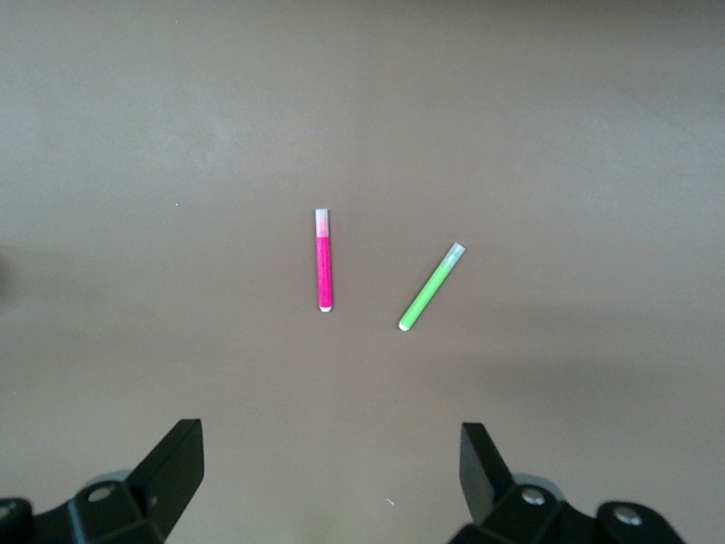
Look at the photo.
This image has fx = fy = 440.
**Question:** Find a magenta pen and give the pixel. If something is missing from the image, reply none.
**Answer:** (324,261)

